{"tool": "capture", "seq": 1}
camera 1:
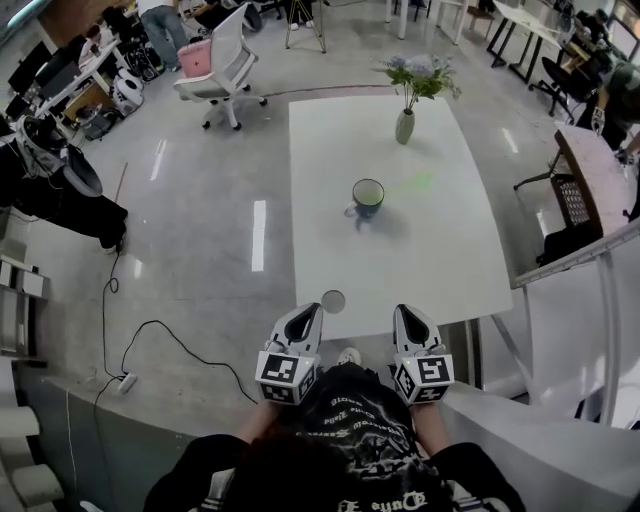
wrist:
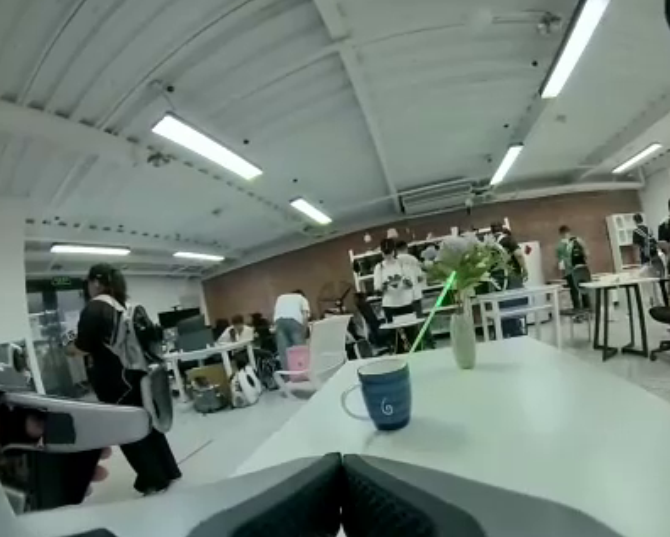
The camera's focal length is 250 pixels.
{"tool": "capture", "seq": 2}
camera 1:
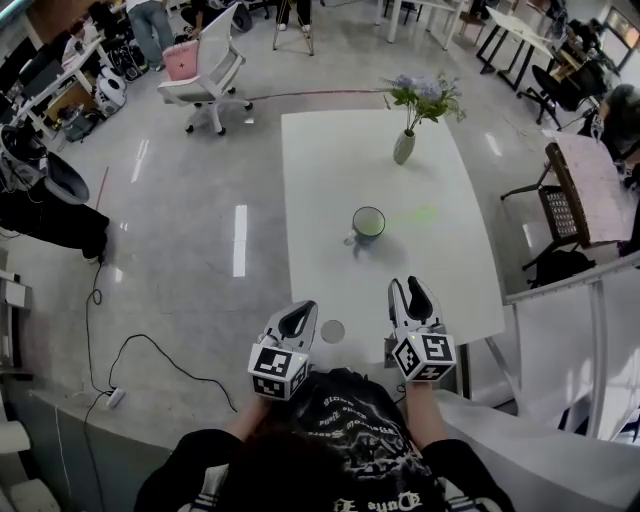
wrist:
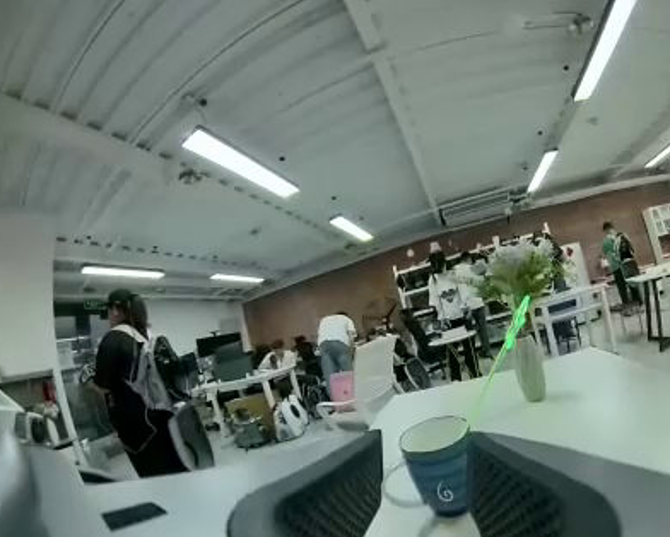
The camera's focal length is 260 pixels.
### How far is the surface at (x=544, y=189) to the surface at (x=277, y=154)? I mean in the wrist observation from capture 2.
5.49 metres

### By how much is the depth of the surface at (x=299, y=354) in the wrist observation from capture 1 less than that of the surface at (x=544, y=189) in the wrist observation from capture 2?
2.33 metres

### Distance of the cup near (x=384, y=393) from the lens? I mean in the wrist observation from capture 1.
0.39 metres

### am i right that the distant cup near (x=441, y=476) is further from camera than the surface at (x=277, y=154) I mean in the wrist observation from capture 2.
No

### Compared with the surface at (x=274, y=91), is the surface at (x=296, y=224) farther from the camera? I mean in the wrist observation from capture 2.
Yes

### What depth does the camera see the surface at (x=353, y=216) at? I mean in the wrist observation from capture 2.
5.55 metres

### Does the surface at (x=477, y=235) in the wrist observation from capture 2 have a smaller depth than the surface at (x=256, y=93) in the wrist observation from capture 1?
No

